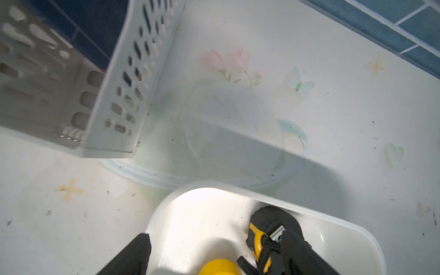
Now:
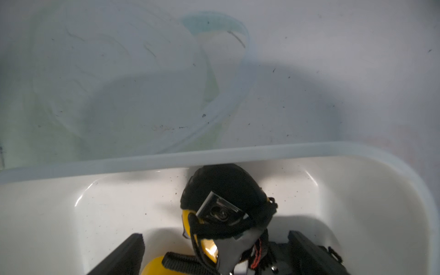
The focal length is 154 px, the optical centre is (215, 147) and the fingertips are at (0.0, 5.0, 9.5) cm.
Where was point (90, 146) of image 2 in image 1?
[200, 166]
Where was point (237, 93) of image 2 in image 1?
[293, 170]
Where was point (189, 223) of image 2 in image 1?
[261, 241]
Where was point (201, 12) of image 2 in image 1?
[288, 121]
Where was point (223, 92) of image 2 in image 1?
[286, 166]
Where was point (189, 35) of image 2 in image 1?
[279, 129]
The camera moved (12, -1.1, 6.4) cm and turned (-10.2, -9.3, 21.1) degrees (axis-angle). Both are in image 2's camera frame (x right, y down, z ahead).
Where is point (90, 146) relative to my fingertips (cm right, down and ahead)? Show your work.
Match in image 1: (200, 166)
Lens distortion: small
Without the rotation = (200, 166) rotated by (10.2, 9.3, -21.1) degrees = (227, 139)
Parallax in x = 227 − 90 = 137 px
Pixels from centre = 227 − 215 = 12 px
Depth = (focal length × move right − pixels from centre × move ahead) ÷ parallax = (154 × 12 − 12 × 6.4) ÷ 137 = (1848 − 76.8) ÷ 137 = 1771.2 ÷ 137 = 12.9 cm
Right of the camera = (x − centre x) × depth ÷ focal length = (90 − 215) × 12.9 ÷ 154 = -10.5 cm
Down from the camera = (y − centre y) × depth ÷ focal length = (146 − 147) × 12.9 ÷ 154 = -0.1 cm
From the fingertips = (right, down, depth) − fingertips = (-10.5, -0.1, 12.9) − (0.0, 5.0, 9.5) = (-10.5, -5.1, 3.4) cm
Is that point where the fingertips would close? no
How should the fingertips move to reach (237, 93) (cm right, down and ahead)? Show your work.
Match in image 1: (293, 170)
Lens distortion: small
Without the rotation = (293, 170) rotated by (10.2, 9.3, -21.1) degrees = (326, 106)
Parallax in x = 326 − 237 = 89 px
Pixels from centre = 326 − 215 = 111 px
Depth = (focal length × move right − pixels from centre × move ahead) ÷ parallax = (154 × 12 − 111 × 6.4) ÷ 89 = (1848 − 710.4) ÷ 89 = 1137.6 ÷ 89 = 12.8 cm
Right of the camera ≈ 1.8 cm
Down from the camera ≈ -4.2 cm
From the fingertips = (right, down, depth) − fingertips = (1.8, -4.2, 12.8) − (0.0, 5.0, 9.5) = (1.8, -9.2, 3.3) cm
Is that point where the fingertips would close? no
